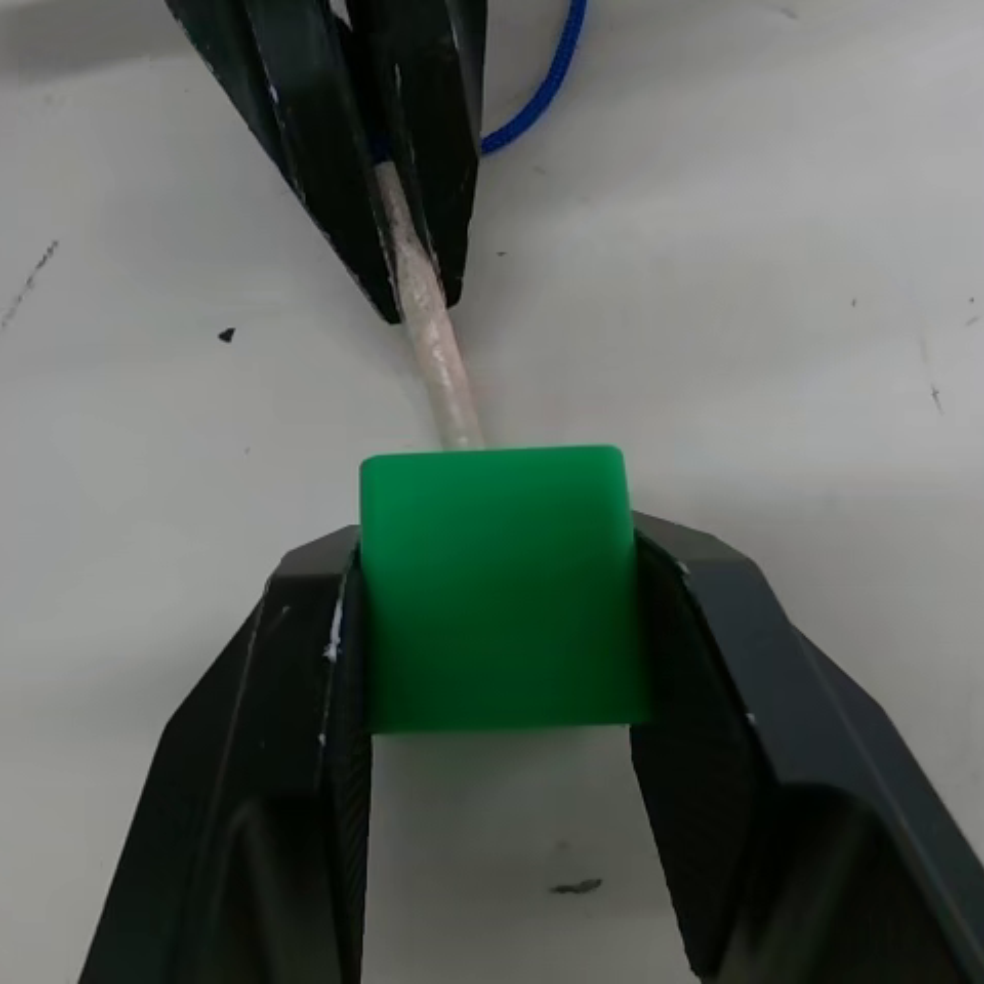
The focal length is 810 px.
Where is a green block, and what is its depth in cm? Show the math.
Position in the image: (497, 552)
Edges: (495, 451), (509, 728)
Size in pixels = sqrt((509 - 495)^2 + (728 - 451)^2) = 277 px
Physical size ≈ 2.7 cm
Depth = focal length * physical size / size in pixels = 810 * 2.7 / 277 = 7.9 cm
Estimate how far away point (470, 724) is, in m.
0.077
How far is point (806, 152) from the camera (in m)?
0.119
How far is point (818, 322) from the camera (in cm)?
11.2
